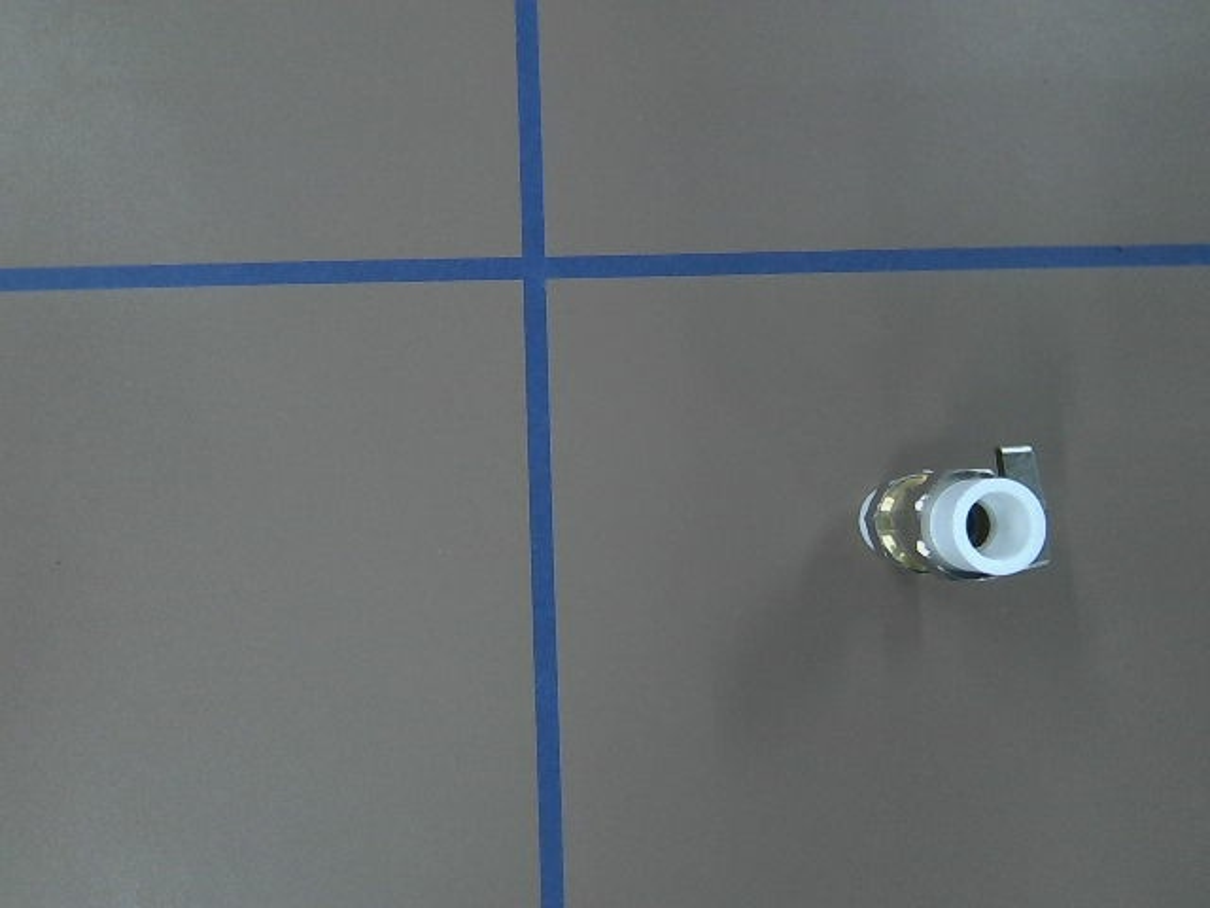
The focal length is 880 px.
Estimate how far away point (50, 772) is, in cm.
38.0
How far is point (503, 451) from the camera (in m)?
0.39
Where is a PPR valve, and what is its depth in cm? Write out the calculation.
Position in the image: (959, 524)
Edges: (942, 471), (969, 580)
Size in the image = sqrt((969 - 942)^2 + (580 - 471)^2) = 112 px
True size ≈ 4.2 cm
Distance = focal length * true size / size in the image = 880 * 4.2 / 112 = 33.0 cm
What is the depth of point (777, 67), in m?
0.40
